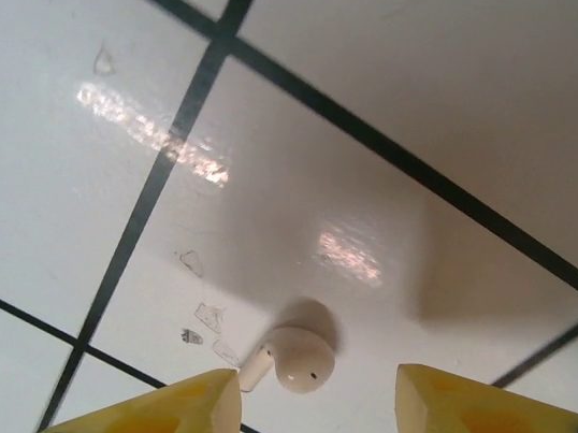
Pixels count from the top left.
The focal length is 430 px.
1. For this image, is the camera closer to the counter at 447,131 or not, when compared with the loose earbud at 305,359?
yep
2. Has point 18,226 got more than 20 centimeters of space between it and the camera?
nope
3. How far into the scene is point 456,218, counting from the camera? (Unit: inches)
I'd estimate 3.4 inches.
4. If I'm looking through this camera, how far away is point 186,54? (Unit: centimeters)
About 8.1 centimeters from the camera.
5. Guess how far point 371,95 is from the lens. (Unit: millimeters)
About 79 millimeters.
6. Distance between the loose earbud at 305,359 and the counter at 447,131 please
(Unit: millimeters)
Somewhere around 63 millimeters.
